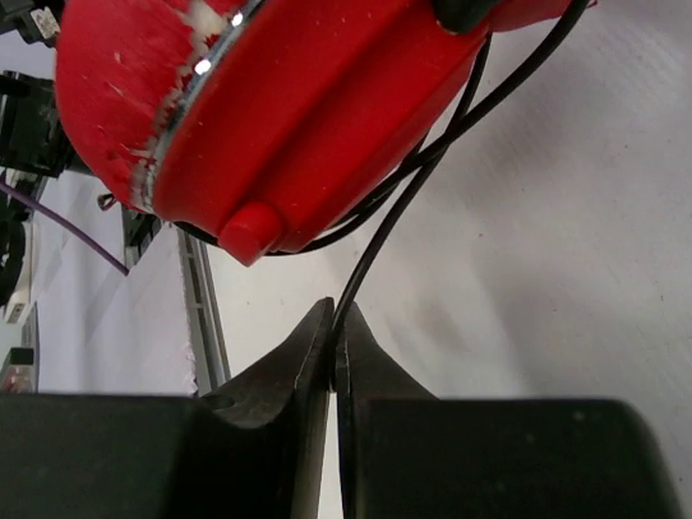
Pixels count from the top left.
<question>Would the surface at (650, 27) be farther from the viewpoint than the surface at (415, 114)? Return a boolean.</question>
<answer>True</answer>
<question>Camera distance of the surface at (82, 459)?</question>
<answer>Approximately 32mm.</answer>
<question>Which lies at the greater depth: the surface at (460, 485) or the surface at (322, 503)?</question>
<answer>The surface at (322, 503).</answer>
